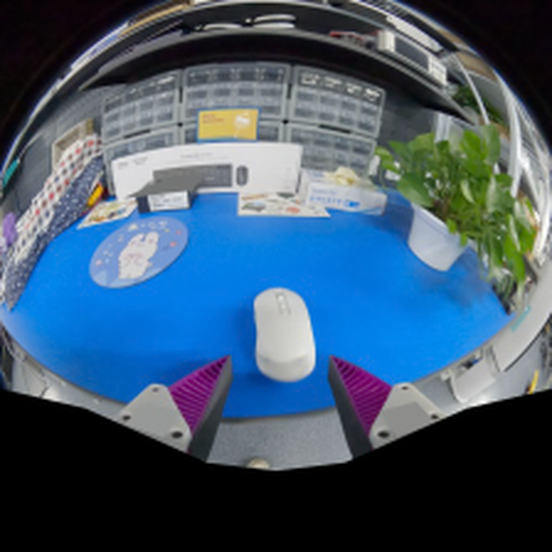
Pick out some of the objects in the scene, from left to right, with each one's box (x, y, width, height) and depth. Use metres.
paper card: [79, 197, 57, 32], 0.453 m
round blue mouse pad: [89, 217, 98, 71], 0.331 m
yellow box: [197, 108, 62, 35], 0.400 m
paper card: [239, 192, 91, 25], 0.500 m
white computer mouse: [254, 288, 61, 94], 0.216 m
white tissue box: [298, 170, 89, 44], 0.466 m

